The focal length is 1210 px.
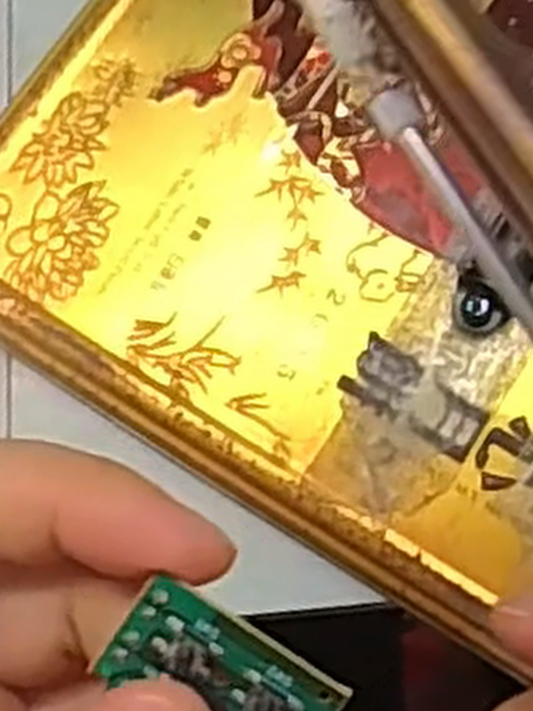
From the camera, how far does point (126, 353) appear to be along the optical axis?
280 millimetres

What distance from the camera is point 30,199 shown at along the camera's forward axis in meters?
0.291

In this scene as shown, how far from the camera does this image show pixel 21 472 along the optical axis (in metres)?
0.155

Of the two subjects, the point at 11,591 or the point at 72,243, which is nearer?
the point at 11,591

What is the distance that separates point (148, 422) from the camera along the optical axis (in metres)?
0.278

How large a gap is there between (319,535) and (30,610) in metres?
0.112

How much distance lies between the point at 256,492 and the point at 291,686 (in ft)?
0.381

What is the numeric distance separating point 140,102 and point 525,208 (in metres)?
0.162

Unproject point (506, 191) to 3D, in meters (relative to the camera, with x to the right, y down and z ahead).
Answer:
(0.030, -0.021, 0.151)

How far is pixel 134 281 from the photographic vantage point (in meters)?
0.284

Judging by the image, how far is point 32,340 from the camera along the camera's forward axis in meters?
0.283

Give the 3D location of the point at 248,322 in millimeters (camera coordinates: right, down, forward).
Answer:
(-4, -8, 280)

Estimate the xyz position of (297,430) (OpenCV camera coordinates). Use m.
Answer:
(0.007, 0.017, 0.273)

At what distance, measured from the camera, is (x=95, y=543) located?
0.505ft

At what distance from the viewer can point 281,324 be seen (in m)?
0.279

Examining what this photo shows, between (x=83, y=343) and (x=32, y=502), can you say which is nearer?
(x=32, y=502)

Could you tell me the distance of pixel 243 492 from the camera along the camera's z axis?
0.274 m

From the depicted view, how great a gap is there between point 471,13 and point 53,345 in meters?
0.155

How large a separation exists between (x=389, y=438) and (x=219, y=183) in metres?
0.072

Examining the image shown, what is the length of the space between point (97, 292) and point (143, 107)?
47 millimetres

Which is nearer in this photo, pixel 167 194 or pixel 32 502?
pixel 32 502
